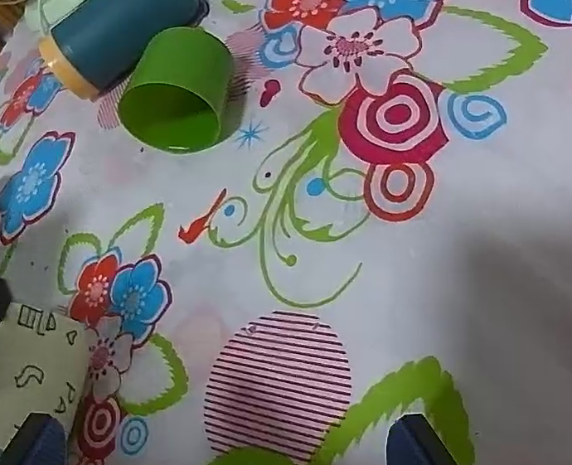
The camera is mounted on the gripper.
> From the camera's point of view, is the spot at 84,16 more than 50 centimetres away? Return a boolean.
False
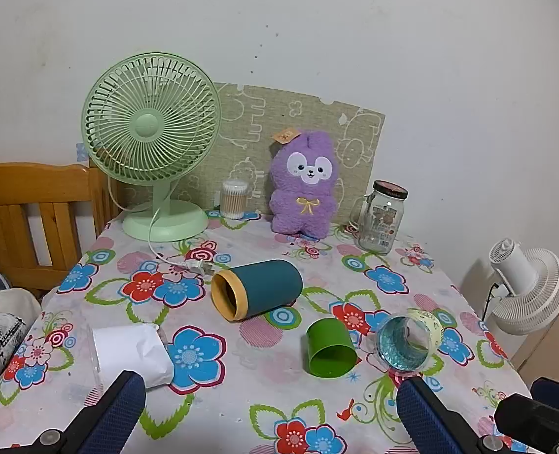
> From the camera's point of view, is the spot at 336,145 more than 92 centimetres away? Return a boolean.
False
